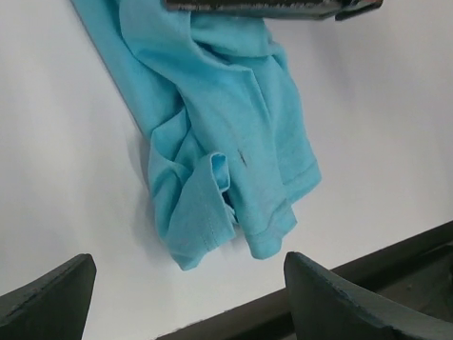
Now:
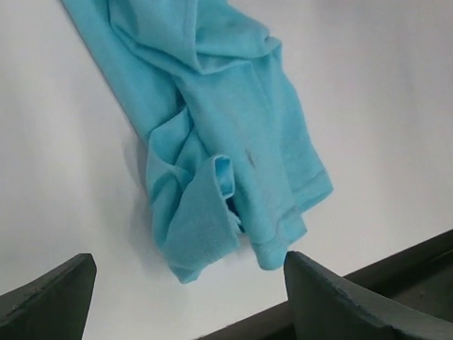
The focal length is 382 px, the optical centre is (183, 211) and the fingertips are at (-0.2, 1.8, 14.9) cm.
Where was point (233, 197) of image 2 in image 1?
[228, 191]
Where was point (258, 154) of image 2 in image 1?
[251, 153]
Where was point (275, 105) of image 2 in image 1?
[273, 104]
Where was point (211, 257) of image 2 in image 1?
[210, 246]
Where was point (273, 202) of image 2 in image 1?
[266, 197]
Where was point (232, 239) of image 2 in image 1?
[229, 229]
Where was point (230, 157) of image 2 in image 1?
[225, 155]
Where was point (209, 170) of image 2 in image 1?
[207, 166]
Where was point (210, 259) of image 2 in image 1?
[209, 247]
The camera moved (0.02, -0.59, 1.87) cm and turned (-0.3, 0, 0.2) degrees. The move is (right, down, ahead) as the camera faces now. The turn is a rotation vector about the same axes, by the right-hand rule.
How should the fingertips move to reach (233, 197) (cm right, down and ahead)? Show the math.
Match in image 1: (228, 191)
Lens distortion: small
Without the rotation = (228, 191) rotated by (0.3, 0, -0.2) degrees = (228, 189)
Parallax in y = 189 - 197 = -8 px, too small to triangulate
Depth ≈ 22.0 cm
Right of the camera = (x - centre x) · depth / focal length = (233 - 183) · 22.0 / 382 = 2.9 cm
Down from the camera = (y - centre y) · depth / focal length = (197 - 211) · 22.0 / 382 = -0.8 cm
Offset = (right, down, depth) - fingertips = (2.9, -0.8, 22.0) - (-0.2, 1.8, 14.9) = (3.1, -2.6, 7.1) cm
Between the fingers? no
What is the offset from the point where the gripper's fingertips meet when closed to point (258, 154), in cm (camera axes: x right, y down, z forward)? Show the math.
Match in image 1: (251, 153)
Lens distortion: small
Without the rotation = (251, 153) rotated by (0.3, 0, -0.2) degrees = (251, 151)
Parallax in x = 251 - 258 = -7 px, too small to triangulate
Depth ≈ 22.3 cm
Right of the camera = (x - centre x) · depth / focal length = (258 - 183) · 22.3 / 382 = 4.4 cm
Down from the camera = (y - centre y) · depth / focal length = (154 - 211) · 22.3 / 382 = -3.3 cm
Offset = (right, down, depth) - fingertips = (4.4, -3.3, 22.3) - (-0.2, 1.8, 14.9) = (4.6, -5.1, 7.4) cm
Between the fingers? no
